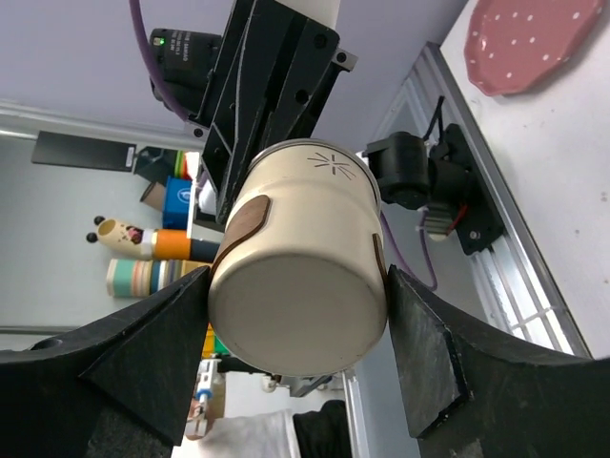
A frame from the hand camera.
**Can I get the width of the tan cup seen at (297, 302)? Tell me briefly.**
It's about 0.059 m across.

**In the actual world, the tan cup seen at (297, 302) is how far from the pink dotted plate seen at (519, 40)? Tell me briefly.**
The distance is about 0.491 m.

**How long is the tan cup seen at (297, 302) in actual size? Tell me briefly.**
I'd say 0.103 m.

